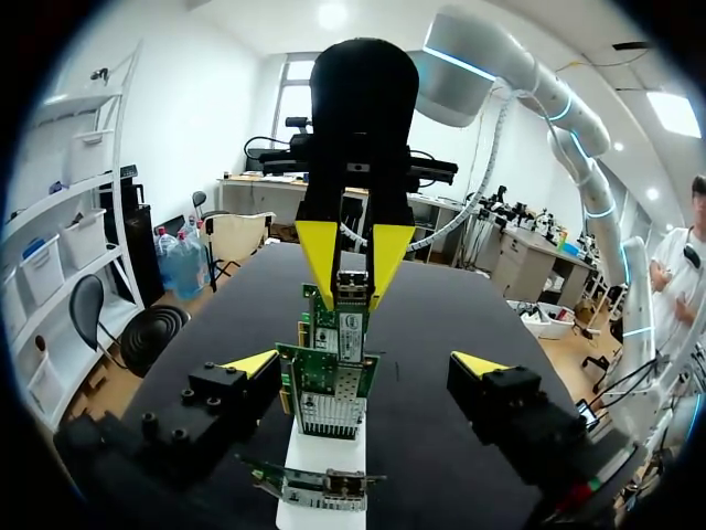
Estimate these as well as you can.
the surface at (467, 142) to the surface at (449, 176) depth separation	2.32 m
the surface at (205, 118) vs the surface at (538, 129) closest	the surface at (205, 118)
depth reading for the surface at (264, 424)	0.20 m
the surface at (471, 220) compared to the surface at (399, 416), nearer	the surface at (399, 416)
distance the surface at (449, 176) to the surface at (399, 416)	0.26 m
